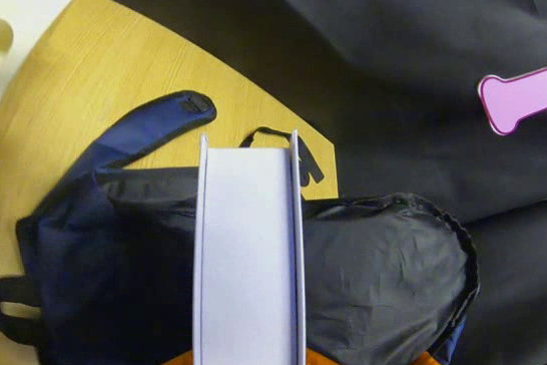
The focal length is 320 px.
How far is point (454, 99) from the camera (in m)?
0.421
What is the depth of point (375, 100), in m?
0.482
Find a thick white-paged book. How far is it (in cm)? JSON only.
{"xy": [250, 302], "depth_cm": 10.6}
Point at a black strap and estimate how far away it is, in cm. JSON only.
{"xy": [309, 168], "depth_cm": 55.7}
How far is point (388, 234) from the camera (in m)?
0.258
